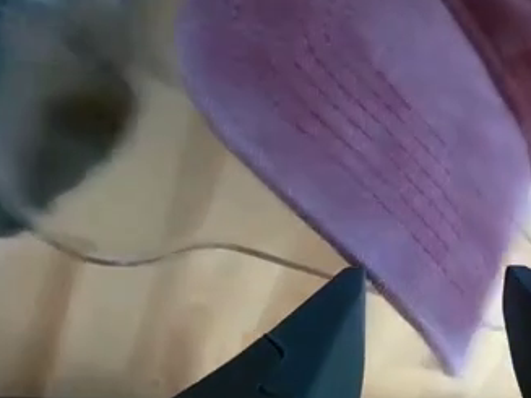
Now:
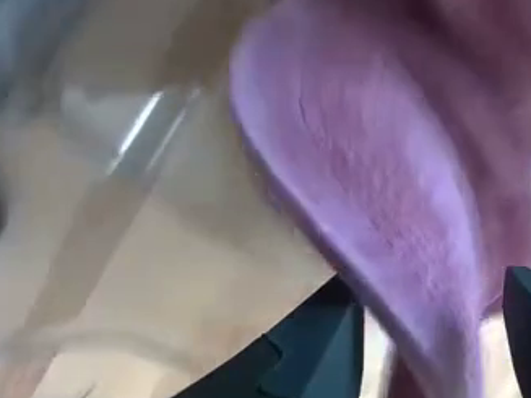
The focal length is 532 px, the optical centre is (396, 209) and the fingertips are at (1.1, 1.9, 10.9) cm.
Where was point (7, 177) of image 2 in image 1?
[127, 88]
